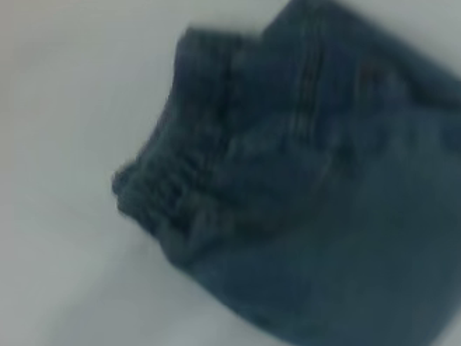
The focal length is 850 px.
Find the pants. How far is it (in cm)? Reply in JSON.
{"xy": [353, 231], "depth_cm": 52.9}
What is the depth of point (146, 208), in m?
0.596
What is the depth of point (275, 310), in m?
0.546
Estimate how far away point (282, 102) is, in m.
0.581
